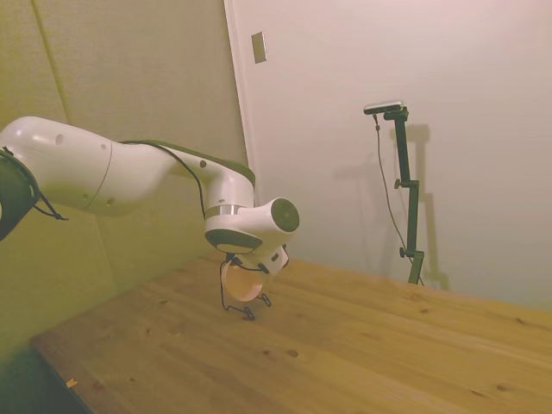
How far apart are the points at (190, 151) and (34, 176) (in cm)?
24.9
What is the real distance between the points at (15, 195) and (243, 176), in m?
0.379
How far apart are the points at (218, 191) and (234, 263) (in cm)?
29.6
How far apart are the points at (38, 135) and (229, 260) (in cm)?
56.2
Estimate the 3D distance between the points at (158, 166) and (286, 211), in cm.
24.5
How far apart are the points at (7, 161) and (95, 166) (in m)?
0.092
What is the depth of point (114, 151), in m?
0.463
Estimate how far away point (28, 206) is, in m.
0.376
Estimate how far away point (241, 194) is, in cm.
64.7
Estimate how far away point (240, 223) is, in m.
0.617
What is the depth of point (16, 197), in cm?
35.1
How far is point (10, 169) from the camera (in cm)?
35.7
